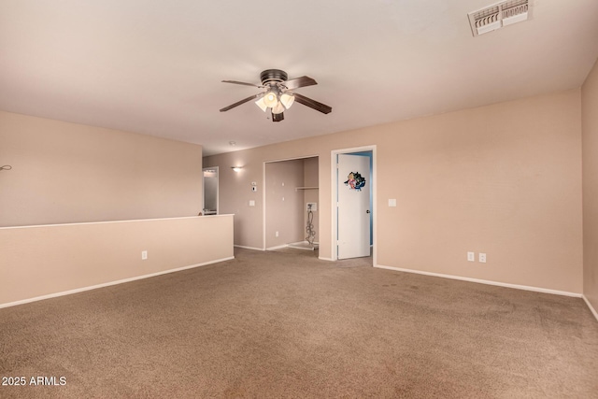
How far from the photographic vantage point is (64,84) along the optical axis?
3080 mm

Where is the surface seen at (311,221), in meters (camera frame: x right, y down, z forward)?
(0.35, 0.62, 7.64)

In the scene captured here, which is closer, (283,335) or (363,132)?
(283,335)

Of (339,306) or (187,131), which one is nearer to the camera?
(339,306)

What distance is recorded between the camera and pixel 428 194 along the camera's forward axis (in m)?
4.35

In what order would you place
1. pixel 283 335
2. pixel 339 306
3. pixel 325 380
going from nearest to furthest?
pixel 325 380 < pixel 283 335 < pixel 339 306

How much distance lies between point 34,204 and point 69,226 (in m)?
1.18

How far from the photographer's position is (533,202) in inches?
139

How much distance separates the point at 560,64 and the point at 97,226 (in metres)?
5.78

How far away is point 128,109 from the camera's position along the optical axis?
3932mm

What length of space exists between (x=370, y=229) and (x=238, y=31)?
4.97 meters

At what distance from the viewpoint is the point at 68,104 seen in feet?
12.1

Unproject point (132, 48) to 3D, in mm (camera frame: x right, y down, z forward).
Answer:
(-1432, -1300, 2373)

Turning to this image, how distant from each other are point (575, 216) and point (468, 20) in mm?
2848

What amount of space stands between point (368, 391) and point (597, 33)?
3235mm

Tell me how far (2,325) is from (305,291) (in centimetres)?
309

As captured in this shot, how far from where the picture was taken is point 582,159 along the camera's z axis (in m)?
3.24

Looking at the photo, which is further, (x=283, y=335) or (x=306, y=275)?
(x=306, y=275)

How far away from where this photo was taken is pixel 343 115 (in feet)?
14.0

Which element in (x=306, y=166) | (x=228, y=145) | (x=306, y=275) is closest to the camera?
(x=306, y=275)

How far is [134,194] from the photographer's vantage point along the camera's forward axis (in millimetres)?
5281

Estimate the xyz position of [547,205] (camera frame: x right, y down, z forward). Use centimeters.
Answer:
(310, 7, 345)

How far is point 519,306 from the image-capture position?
3.07 metres
